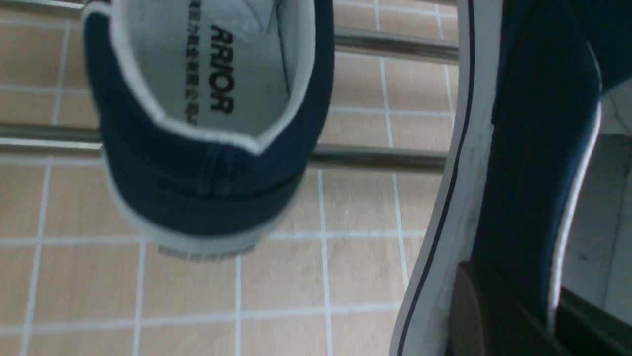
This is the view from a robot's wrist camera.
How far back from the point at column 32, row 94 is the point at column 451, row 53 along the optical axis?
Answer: 6.0 centimetres
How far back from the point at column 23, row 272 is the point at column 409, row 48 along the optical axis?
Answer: 8.5 centimetres
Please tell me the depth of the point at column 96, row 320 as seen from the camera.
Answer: 22.7 centimetres
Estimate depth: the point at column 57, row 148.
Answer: 24.7 centimetres
